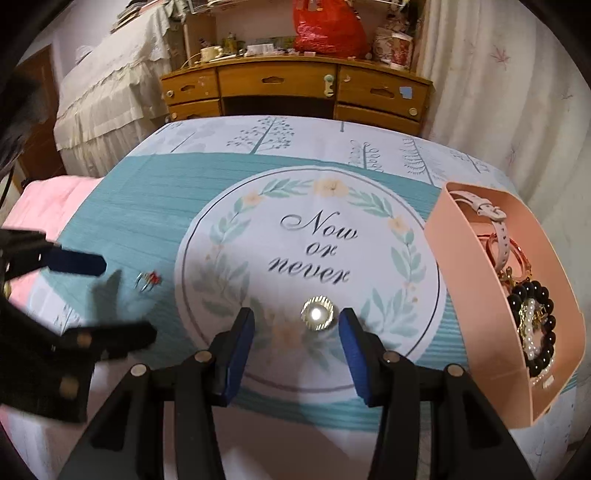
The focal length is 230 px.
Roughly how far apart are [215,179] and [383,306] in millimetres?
191

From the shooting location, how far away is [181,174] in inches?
8.66

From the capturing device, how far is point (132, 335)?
0.086 metres

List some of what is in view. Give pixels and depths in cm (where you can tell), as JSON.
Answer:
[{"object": "pink tray", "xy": [454, 251], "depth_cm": 12.9}, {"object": "round pearl brooch", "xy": [317, 314], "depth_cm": 12.9}, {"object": "black bead bracelet", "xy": [543, 325]}, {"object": "table", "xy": [207, 177], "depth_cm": 21.4}]

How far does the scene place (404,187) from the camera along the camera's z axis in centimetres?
20.5

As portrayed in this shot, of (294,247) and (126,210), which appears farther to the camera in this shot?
(126,210)

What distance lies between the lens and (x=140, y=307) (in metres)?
0.129

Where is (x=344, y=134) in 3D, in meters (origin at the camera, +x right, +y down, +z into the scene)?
(0.065, -0.161, 0.271)

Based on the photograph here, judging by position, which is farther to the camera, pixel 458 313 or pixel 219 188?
pixel 219 188

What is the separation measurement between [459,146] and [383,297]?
55.0 cm

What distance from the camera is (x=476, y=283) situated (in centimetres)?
10.7

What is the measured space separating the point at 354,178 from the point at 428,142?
19.8 cm

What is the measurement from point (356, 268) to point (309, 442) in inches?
4.42

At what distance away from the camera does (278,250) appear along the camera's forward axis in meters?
0.158

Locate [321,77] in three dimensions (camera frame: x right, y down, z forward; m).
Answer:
(0.092, -0.645, 0.636)

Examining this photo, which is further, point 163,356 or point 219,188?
point 219,188

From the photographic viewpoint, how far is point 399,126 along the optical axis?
70.5cm

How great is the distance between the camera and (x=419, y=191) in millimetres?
203
